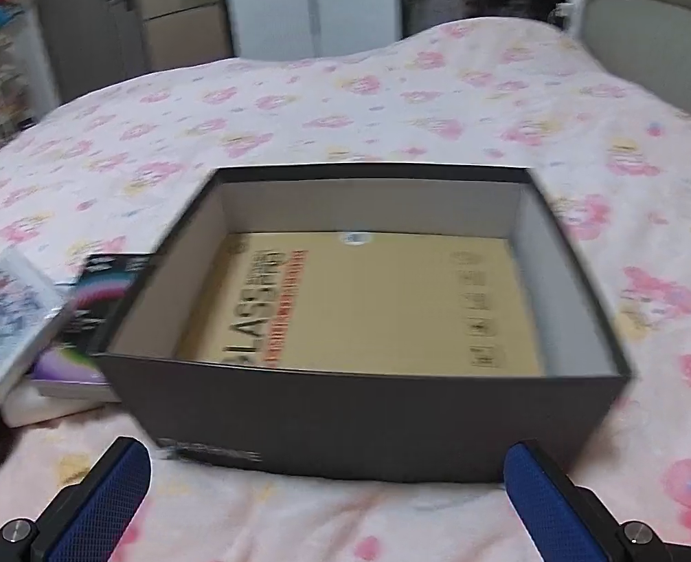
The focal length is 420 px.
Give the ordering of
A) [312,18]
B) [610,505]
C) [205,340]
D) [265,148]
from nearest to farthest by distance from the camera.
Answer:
1. [610,505]
2. [205,340]
3. [265,148]
4. [312,18]

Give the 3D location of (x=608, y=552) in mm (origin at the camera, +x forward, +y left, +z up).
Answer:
(53, -48, -47)

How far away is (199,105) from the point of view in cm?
87.1

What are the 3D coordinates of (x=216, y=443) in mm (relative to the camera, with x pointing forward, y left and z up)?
(246, 82, -102)

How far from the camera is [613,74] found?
861mm

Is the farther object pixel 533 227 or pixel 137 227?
pixel 137 227

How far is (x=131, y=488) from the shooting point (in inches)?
3.31

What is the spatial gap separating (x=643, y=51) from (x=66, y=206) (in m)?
1.286

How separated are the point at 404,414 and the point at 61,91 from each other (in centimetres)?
329.2

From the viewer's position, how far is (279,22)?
1726 millimetres

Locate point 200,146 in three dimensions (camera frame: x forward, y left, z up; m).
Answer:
(0.689, 0.250, 0.240)

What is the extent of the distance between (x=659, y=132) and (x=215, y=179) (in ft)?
2.079

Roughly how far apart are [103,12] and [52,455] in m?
2.882

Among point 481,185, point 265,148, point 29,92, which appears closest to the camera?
point 481,185

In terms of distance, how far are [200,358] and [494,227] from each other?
0.958 feet

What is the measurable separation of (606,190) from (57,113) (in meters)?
1.527

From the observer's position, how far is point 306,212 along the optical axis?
1.333 ft

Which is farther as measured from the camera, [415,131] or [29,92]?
[29,92]

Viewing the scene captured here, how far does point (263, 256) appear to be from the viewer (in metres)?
0.396

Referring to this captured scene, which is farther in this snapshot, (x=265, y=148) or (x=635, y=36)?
(x=635, y=36)

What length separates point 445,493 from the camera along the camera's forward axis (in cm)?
23.7

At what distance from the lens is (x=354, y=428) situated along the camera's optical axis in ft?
0.703

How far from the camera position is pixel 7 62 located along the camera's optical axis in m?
1.719
